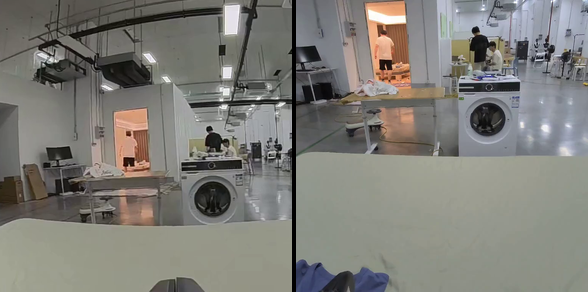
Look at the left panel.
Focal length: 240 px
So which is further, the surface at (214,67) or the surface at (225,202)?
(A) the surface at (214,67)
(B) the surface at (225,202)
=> (A) the surface at (214,67)
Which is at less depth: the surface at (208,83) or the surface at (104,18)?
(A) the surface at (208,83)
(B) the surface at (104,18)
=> (B) the surface at (104,18)
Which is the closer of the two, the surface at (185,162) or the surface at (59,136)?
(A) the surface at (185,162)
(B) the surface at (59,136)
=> (A) the surface at (185,162)
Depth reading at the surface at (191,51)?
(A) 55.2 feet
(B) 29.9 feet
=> (B) 29.9 feet
